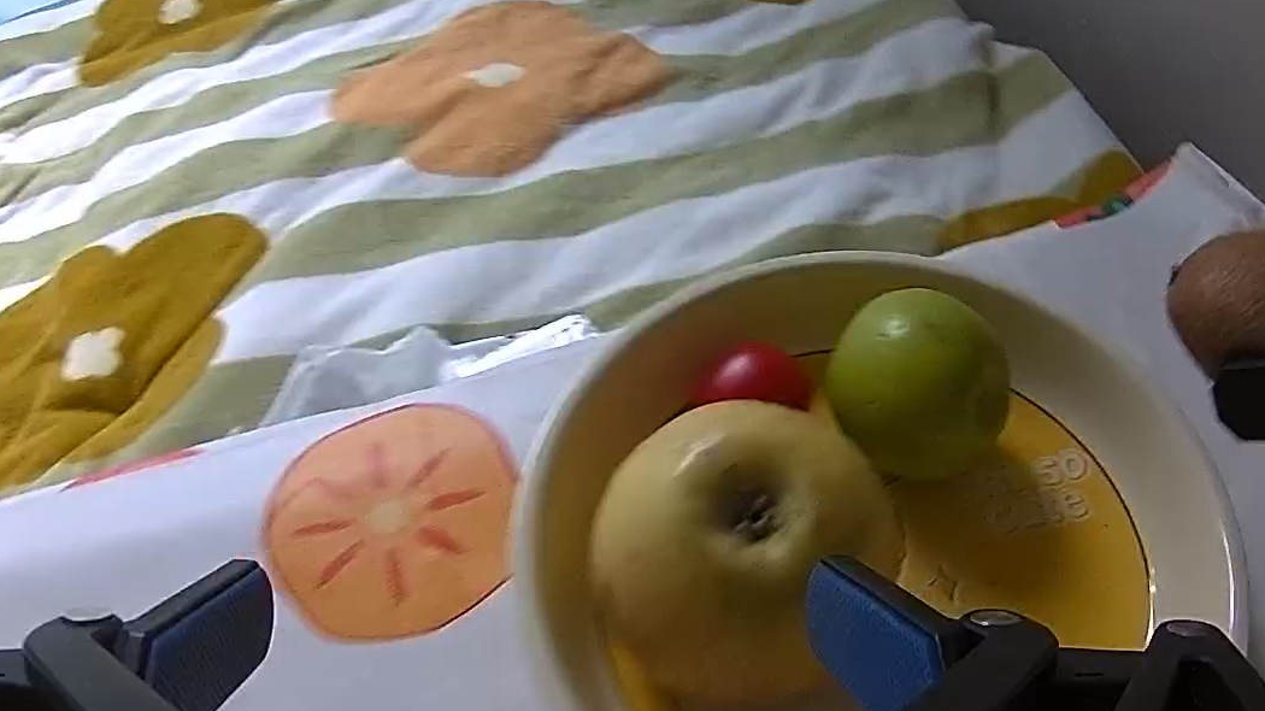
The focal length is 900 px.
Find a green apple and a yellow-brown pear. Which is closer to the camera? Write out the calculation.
Green apple: pixel (915, 398), depth ≈ 22.2 cm
Yellow-brown pear: pixel (736, 553), depth ≈ 17.8 cm
Compare the depths: 17.8 < 22.2
Closer to the camera: yellow-brown pear
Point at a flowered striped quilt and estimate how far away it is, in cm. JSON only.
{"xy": [433, 109], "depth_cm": 73.6}
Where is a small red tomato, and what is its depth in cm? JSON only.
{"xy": [752, 375], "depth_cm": 25.2}
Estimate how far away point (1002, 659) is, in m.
0.086
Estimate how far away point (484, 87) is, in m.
0.752
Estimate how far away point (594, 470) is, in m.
0.240
